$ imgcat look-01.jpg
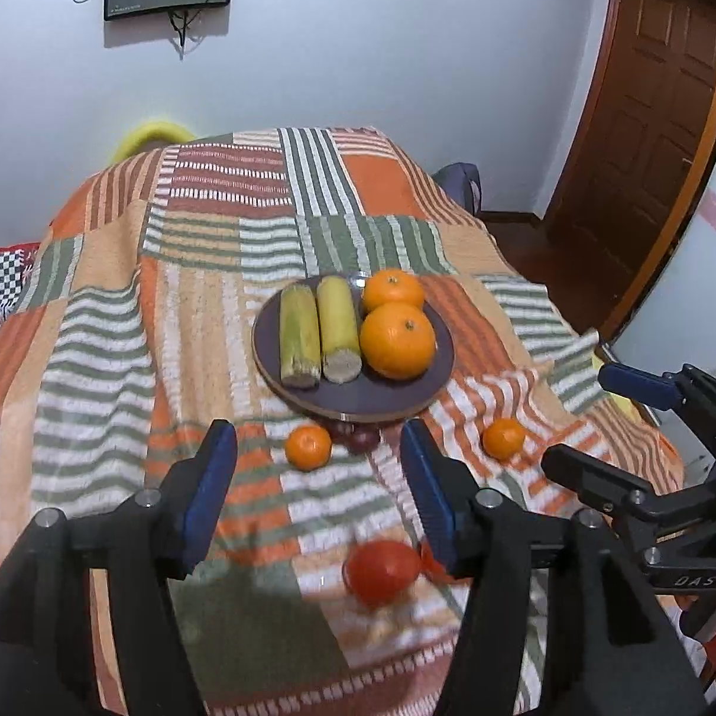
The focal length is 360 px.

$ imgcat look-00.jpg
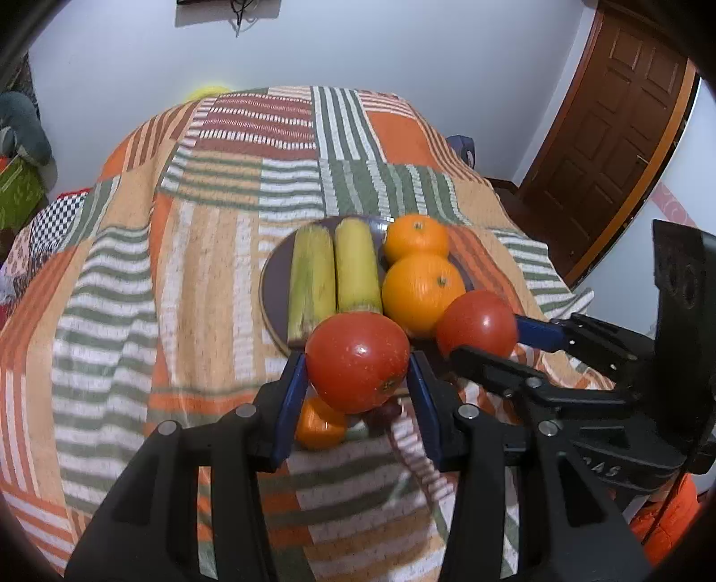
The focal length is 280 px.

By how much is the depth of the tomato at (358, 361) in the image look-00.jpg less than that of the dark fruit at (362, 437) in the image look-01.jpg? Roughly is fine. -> 0.17 m
